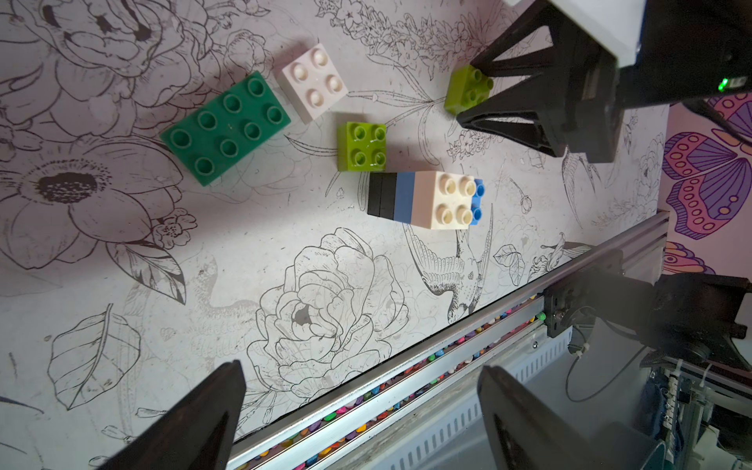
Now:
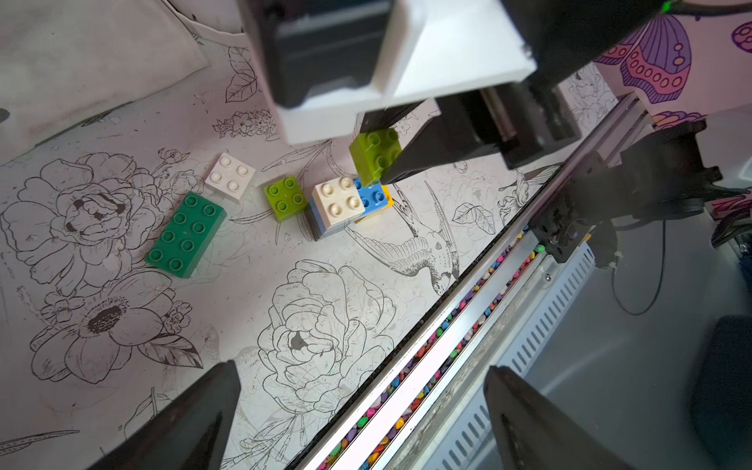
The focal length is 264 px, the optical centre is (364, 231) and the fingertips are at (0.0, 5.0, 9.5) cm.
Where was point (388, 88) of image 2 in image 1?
out of view
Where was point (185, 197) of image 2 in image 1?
[247, 77]
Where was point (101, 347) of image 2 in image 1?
[51, 223]
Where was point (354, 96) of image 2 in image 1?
out of view
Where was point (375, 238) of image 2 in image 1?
[423, 240]
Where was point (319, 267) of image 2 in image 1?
[358, 244]
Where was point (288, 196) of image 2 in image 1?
[369, 148]
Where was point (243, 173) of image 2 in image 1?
[333, 87]
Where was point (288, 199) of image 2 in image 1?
[368, 153]
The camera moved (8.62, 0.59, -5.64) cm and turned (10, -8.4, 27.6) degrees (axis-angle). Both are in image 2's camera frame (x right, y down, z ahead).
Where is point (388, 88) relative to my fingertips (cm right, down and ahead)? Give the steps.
Match in image 1: out of view, so can't triangulate
Depth by eye ~ 7.5 cm
Right of the camera ~ 0.7 cm
Down from the camera ~ -3.8 cm
Offset = (right, down, depth) - fingertips = (0.7, -3.8, 7.5) - (0.0, 5.0, 9.5) = (0.7, -8.8, -2.0) cm
Between the fingers? no
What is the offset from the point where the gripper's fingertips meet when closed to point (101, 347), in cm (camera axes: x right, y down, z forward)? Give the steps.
Match in image 1: (51, 223)
Lens distortion: small
Without the rotation = (51, 223) rotated by (-10, 8.4, -27.6) degrees = (154, 391)
Disparity in x = 154 - 101 = 53 px
Pixels from centre = 154 - 364 = -210 px
Depth = (focal length * move right - pixels from centre * move ahead) / disparity = (264 * 8.62 - (-210) * (-5.64)) / 53 = (2275.68 - 1184.4) / 53 = 1091.28 / 53 = 20.6 cm
Right of the camera ~ -20.6 cm
Down from the camera ~ 8.5 cm
Offset = (right, down, depth) - fingertips = (-20.6, 8.5, 20.6) - (0.0, 5.0, 9.5) = (-20.6, 3.5, 11.1) cm
Between the fingers? no
